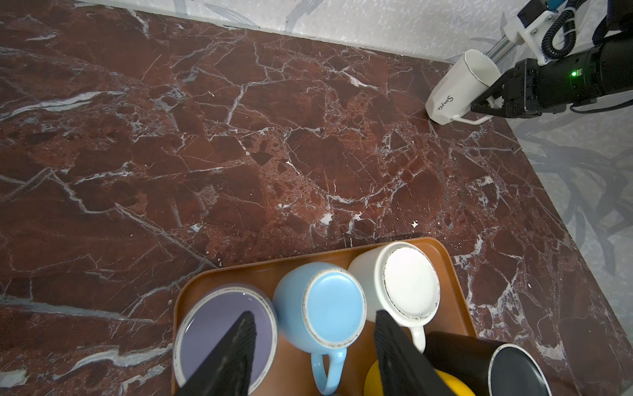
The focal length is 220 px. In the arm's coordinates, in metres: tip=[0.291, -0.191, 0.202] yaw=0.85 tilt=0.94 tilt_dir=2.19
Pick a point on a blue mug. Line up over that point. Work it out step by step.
Blue mug: at (319, 303)
Going straight down, the gripper lands at: (276, 318)
Error right in the image ≈ 0.033 m
Error up in the image ≈ 0.011 m
Image right, in the arm's axes = (cos(yaw), sin(yaw)) = (cos(0.85), sin(0.85)) = (0.660, 0.751)
Image up, in the arm's axes = (-sin(yaw), cos(yaw)) = (-0.751, 0.660)
Move = error right · image right + error up · image up = 0.033 · (0.660, 0.751) + 0.011 · (-0.751, 0.660) = (0.014, 0.032) m
Target = tip + move = (0.291, -0.191) + (0.014, 0.032) = (0.305, -0.159) m
Length of the move = √(0.014² + 0.032²) = 0.035 m
Already lined up (within 0.02 m)? 0.035 ≥ 0.02, so no
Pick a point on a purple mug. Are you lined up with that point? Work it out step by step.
Purple mug: at (209, 319)
Going straight down, the gripper lands at: (276, 318)
Error right in the image ≈ -0.051 m
Error up in the image ≈ 0.000 m
Image right, in the arm's axes = (cos(yaw), sin(yaw)) = (cos(0.85), sin(0.85)) = (0.660, 0.751)
Image up, in the arm's axes = (-sin(yaw), cos(yaw)) = (-0.751, 0.660)
Move = error right · image right + error up · image up = -0.051 · (0.660, 0.751) + 0.000 · (-0.751, 0.660) = (-0.034, -0.038) m
Target = tip + move = (0.291, -0.191) + (-0.034, -0.038) = (0.257, -0.229) m
Length of the move = √((-0.034)² + (-0.038)²) = 0.051 m
Lined up (within 0.02 m)? 0.051 ≥ 0.02, so no
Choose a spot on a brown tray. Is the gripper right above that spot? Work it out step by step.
Brown tray: at (288, 380)
Going straight down, the gripper lands at: (276, 318)
Error right in the image ≈ 0.032 m
Error up in the image ≈ -0.059 m
Image right, in the arm's axes = (cos(yaw), sin(yaw)) = (cos(0.85), sin(0.85)) = (0.660, 0.751)
Image up, in the arm's axes = (-sin(yaw), cos(yaw)) = (-0.751, 0.660)
Move = error right · image right + error up · image up = 0.032 · (0.660, 0.751) + (-0.059) · (-0.751, 0.660) = (0.065, -0.015) m
Target = tip + move = (0.291, -0.191) + (0.065, -0.015) = (0.356, -0.206) m
Length of the move = √(0.065² + (-0.015)²) = 0.067 m
Lined up (within 0.02 m)? 0.067 ≥ 0.02, so no
